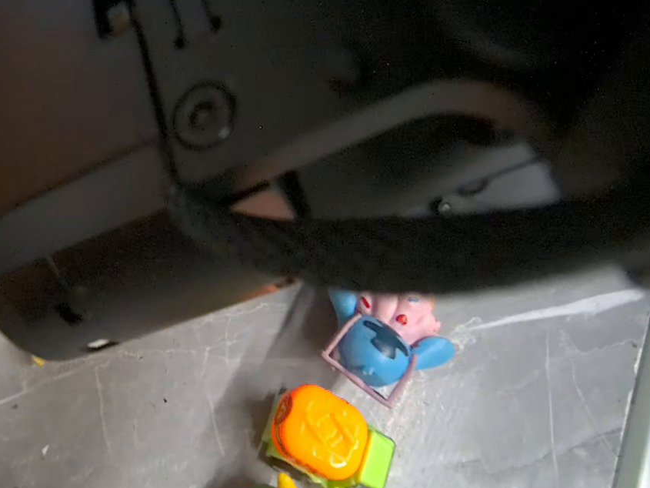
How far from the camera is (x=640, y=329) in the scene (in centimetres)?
30.9

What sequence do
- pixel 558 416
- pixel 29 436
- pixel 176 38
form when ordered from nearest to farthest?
pixel 176 38
pixel 29 436
pixel 558 416

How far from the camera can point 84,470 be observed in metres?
0.179

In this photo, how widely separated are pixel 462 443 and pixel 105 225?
212mm

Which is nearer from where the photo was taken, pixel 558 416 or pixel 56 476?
pixel 56 476

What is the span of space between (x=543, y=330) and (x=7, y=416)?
0.799 ft

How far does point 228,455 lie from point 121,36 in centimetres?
17.7

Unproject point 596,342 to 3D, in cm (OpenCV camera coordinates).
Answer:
(12.0, 4.3, 29.6)

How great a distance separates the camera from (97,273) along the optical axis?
7.9 cm

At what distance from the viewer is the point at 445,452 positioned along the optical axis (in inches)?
9.58

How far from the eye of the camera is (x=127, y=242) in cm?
7.7

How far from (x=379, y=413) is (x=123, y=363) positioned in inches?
4.32

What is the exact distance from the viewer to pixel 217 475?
0.656ft

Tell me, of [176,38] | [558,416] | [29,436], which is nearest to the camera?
[176,38]

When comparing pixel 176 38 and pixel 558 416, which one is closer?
pixel 176 38

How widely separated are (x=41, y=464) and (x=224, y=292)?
0.457 feet

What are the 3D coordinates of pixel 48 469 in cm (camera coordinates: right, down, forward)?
(-10.1, 8.0, 17.4)

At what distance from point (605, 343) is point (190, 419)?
0.666ft

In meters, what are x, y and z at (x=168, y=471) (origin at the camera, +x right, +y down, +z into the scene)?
(-0.060, 0.082, 0.192)

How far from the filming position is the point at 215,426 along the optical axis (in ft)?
0.675

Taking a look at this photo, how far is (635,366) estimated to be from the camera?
299 millimetres

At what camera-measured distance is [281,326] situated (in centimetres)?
23.2

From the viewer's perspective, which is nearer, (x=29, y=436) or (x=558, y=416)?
(x=29, y=436)
